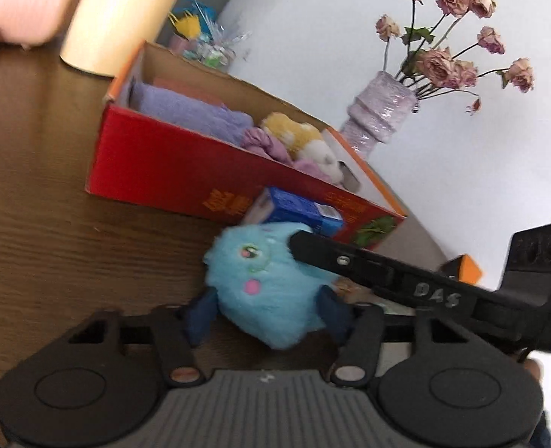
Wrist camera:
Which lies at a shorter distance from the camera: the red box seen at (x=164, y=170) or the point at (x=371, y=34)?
red box seen at (x=164, y=170)
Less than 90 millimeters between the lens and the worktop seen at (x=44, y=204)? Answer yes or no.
no
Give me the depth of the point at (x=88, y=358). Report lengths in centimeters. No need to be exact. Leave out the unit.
5
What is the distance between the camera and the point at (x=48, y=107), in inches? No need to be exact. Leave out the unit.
8
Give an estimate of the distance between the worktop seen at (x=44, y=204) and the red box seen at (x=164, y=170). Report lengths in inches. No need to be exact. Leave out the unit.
3
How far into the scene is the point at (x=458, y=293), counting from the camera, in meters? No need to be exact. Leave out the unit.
0.11
